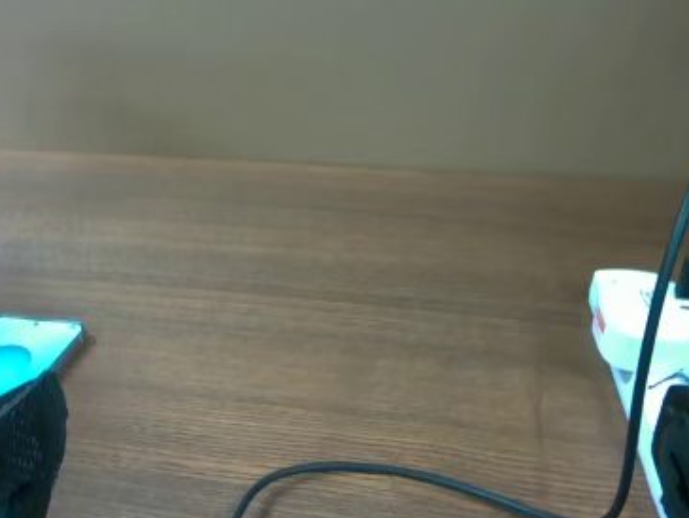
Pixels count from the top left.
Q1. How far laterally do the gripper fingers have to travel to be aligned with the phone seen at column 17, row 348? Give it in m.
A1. 0.211 m left, approximately.

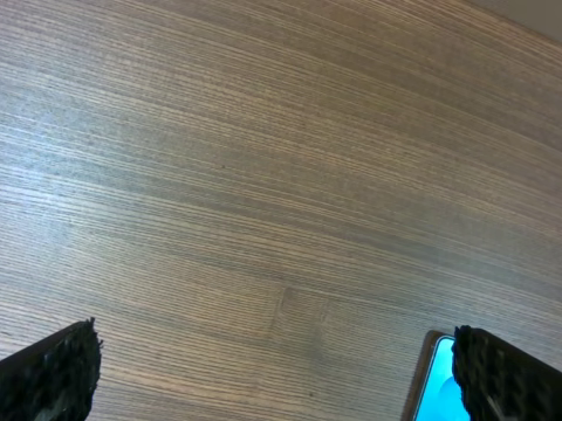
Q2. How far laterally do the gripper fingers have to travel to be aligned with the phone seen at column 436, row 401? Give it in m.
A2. 0.127 m right, approximately.

